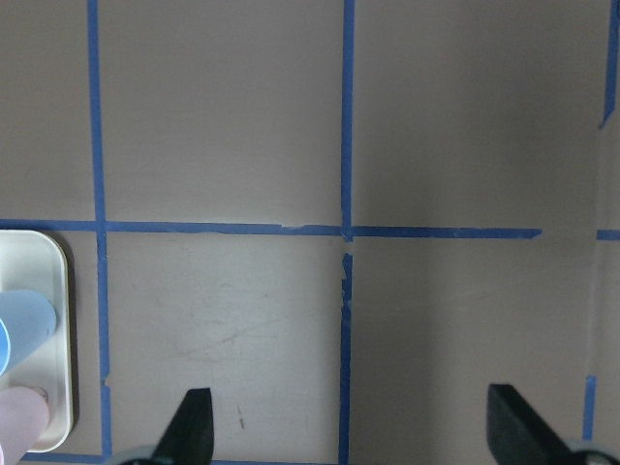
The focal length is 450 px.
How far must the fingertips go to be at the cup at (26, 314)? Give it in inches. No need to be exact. Roughly 14 inches.
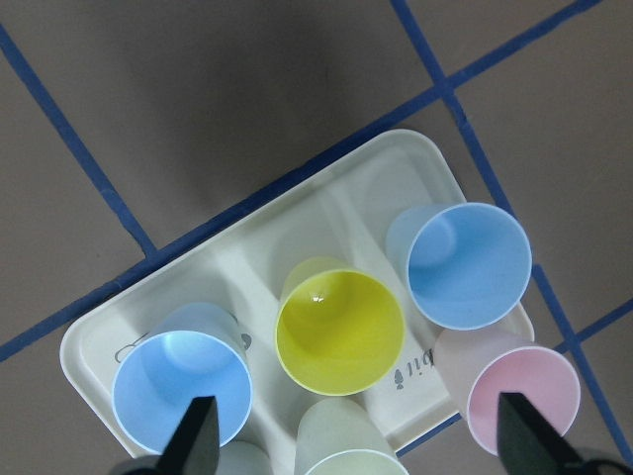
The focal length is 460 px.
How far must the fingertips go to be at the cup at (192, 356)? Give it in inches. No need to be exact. Roughly 8 inches.
